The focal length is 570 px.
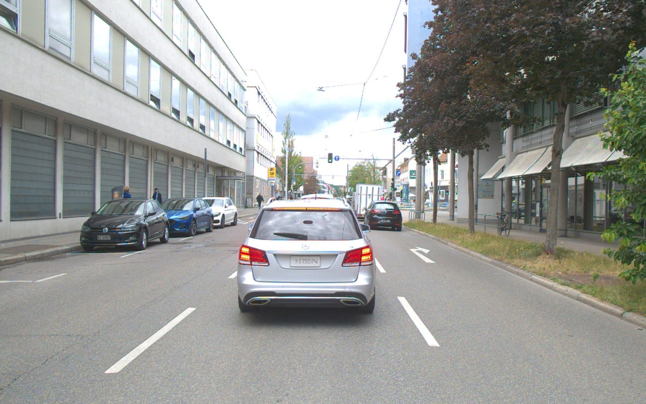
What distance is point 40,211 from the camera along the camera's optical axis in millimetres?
19138

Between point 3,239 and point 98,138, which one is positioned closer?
point 3,239

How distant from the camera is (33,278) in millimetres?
11268

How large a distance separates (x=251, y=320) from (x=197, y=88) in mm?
32159

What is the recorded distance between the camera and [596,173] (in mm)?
8904

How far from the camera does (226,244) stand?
18705mm

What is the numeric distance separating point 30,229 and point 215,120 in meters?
26.2

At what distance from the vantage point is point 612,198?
7.98 meters

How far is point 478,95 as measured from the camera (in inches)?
800

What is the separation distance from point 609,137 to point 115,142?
22244mm

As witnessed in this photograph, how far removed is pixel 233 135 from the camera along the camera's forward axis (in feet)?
171

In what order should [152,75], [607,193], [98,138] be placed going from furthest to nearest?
1. [152,75]
2. [98,138]
3. [607,193]

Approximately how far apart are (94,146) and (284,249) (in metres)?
19.2

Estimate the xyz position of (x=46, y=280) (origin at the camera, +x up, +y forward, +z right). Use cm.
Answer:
(-143, 1100, -531)

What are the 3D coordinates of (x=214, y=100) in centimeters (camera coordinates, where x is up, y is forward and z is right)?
(721, 4252, -808)

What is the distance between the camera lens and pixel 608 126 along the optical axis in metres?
8.47

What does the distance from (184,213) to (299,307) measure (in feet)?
53.1

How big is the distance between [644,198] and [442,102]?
54.9 ft

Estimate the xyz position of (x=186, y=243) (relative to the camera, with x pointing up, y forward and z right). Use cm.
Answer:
(-135, 1936, -461)

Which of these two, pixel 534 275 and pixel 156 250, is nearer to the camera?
pixel 534 275

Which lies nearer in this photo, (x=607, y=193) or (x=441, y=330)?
(x=441, y=330)

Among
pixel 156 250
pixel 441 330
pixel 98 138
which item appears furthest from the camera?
pixel 98 138

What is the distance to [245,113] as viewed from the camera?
64643 mm
